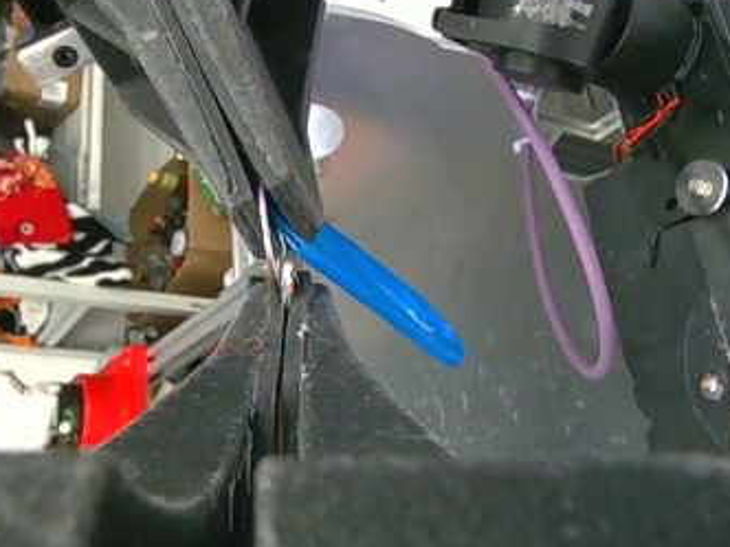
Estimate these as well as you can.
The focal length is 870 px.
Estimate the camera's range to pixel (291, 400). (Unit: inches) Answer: 3.8 in.
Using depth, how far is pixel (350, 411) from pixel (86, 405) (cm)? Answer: 97.1 cm.
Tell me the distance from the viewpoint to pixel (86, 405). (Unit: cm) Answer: 99.9 cm.
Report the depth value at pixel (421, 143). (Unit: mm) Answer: 669 mm.
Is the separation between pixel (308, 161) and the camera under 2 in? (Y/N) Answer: N.
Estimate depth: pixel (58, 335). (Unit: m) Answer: 2.228 m.
